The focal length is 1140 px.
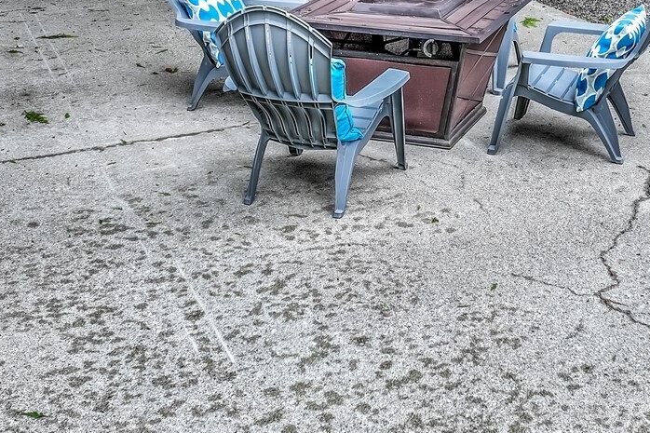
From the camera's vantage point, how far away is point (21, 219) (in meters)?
4.84

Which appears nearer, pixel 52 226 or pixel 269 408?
pixel 269 408

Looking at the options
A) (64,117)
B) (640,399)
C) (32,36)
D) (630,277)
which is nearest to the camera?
(640,399)

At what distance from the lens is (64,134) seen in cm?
584

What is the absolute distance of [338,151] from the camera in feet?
15.8

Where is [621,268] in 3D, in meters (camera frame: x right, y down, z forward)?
(1.12, 0.20, 4.23)

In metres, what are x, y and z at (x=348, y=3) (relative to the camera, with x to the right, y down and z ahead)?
(0.12, -1.09, 5.81)

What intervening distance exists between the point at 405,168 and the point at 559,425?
2.24m

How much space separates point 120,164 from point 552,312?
7.84ft

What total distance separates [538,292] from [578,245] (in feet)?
1.56

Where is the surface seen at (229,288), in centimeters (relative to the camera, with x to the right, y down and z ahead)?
(-34, 26, 420)

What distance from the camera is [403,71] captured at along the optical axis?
5228 mm

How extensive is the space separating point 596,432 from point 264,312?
1294 millimetres

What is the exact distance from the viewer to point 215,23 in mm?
6012

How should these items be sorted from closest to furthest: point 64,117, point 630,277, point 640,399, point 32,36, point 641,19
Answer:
point 640,399 < point 630,277 < point 641,19 < point 64,117 < point 32,36

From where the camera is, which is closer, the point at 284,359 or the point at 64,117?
the point at 284,359

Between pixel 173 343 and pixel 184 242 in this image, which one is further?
pixel 184 242

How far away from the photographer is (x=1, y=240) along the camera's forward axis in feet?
15.2

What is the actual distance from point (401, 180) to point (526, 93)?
0.81 metres

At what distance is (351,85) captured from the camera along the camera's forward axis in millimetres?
5689

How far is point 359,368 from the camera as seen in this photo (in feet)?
11.9

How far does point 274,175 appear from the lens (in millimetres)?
5319

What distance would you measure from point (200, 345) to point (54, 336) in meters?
0.50
